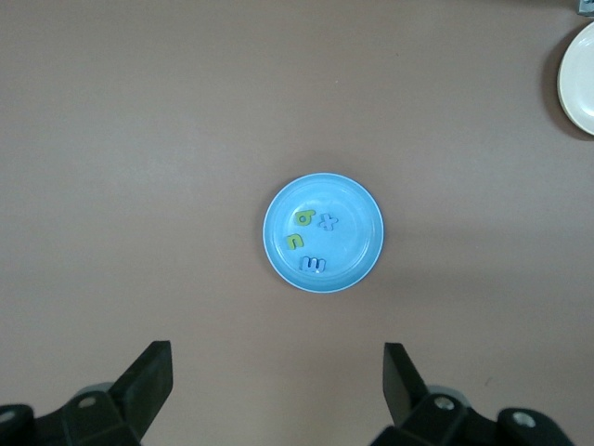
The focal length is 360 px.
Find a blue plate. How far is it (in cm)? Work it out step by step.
Pixel: (322, 232)
Opposite edges: (263, 232), (382, 232)
Apparent size = 382 - 263 = 119 px
Real size ≈ 19.9 cm
Distance from the camera = focal length * real size / apparent size = 360 * 19.9 / 119 = 60.2 cm
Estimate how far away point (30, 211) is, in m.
0.601
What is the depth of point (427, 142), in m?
0.614
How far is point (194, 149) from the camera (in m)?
0.602
